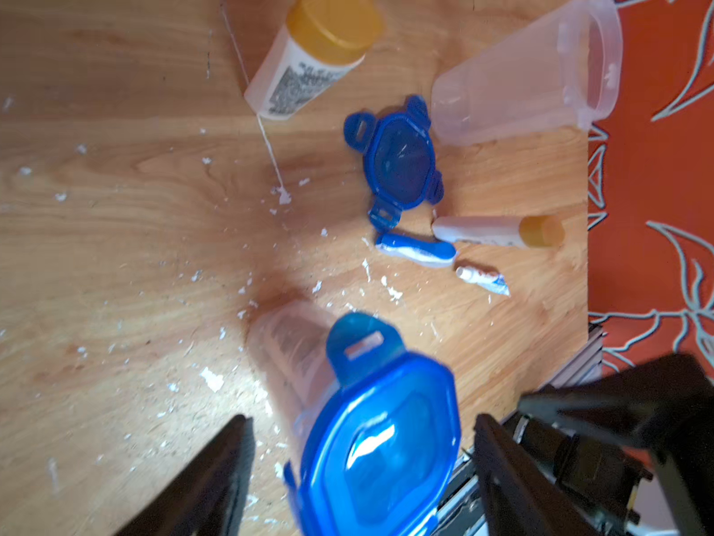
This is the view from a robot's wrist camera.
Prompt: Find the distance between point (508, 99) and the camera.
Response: That's 24 centimetres.

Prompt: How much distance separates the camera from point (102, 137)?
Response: Estimated at 18 centimetres.

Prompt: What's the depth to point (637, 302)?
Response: It's 56 centimetres away.

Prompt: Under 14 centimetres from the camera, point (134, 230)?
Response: No.

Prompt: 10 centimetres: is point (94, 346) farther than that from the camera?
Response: Yes.

